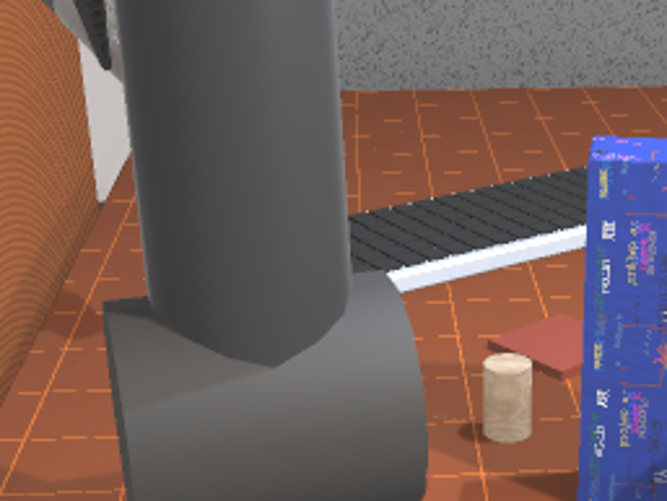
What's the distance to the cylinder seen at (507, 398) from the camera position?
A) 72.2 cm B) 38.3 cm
A
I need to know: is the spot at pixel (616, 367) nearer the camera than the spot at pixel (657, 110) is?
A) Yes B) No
A
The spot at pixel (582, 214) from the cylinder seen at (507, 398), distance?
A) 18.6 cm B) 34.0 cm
B
